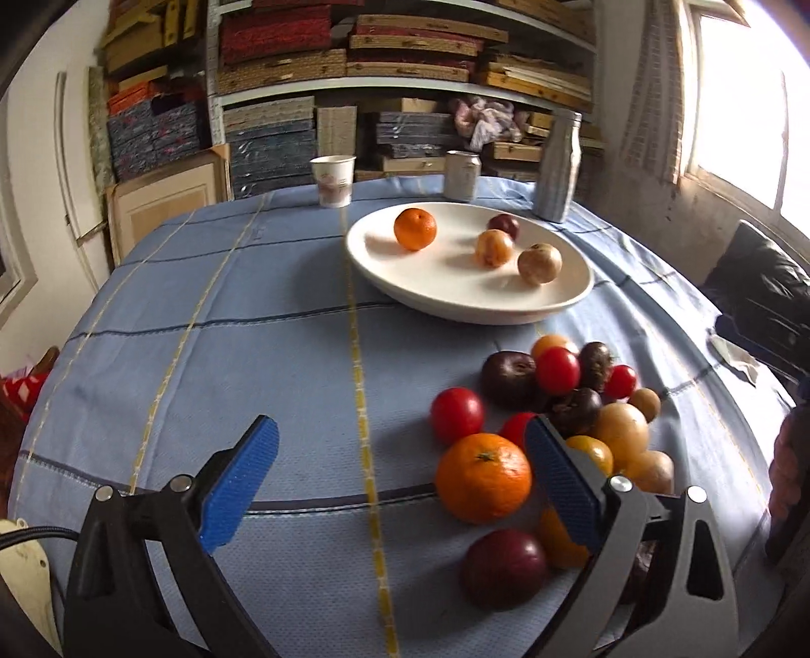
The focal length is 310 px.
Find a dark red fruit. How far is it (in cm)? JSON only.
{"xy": [456, 410], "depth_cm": 15.9}
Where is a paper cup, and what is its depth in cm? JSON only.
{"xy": [333, 172], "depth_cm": 43.7}
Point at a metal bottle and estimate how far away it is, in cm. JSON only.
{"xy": [561, 156], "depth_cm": 40.8}
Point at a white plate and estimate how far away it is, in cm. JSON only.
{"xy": [440, 279], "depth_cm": 29.3}
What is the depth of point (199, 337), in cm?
23.1
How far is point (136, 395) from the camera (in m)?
0.175
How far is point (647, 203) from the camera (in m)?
1.085
